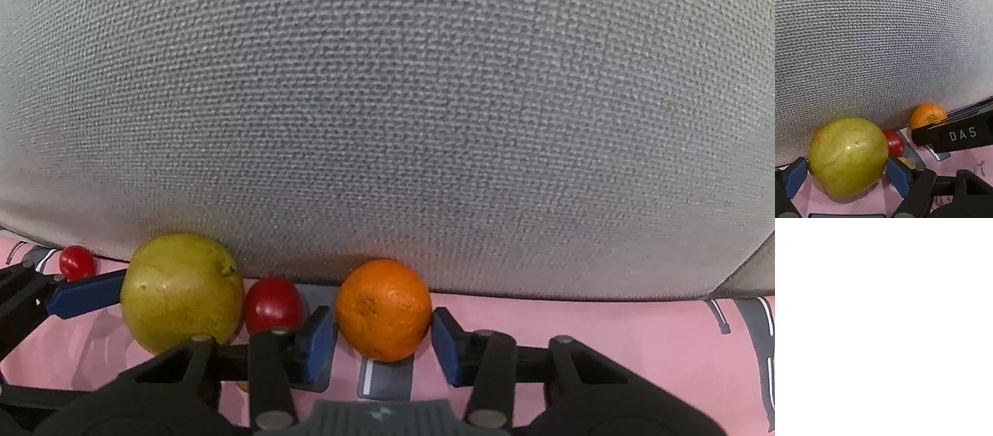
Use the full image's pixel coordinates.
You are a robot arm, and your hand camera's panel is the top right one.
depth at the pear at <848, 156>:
13.9 centimeters
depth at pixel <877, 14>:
13.9 centimeters
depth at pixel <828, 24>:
12.4 centimeters
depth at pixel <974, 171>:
20.7 centimeters
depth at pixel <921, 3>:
15.3 centimeters
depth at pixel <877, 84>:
17.4 centimeters
